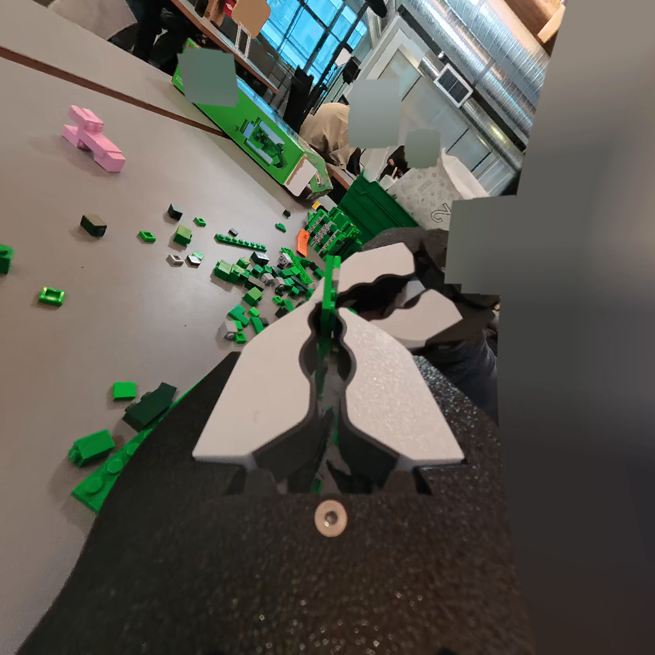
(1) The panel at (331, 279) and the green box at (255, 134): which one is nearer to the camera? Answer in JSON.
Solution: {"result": "panel"}
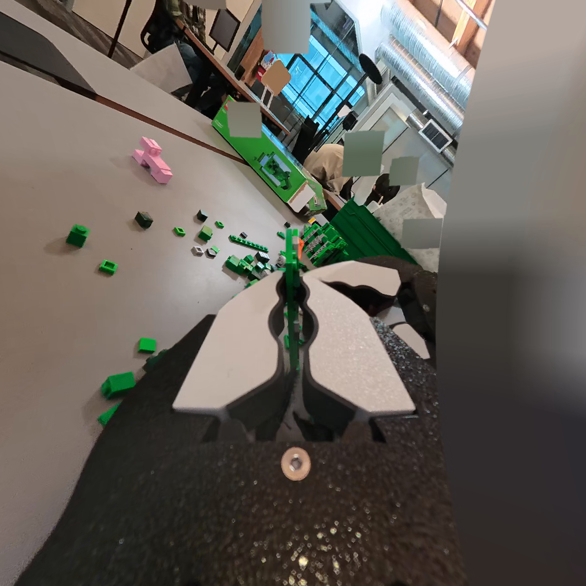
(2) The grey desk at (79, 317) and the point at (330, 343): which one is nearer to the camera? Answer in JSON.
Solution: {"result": "point at (330, 343)"}
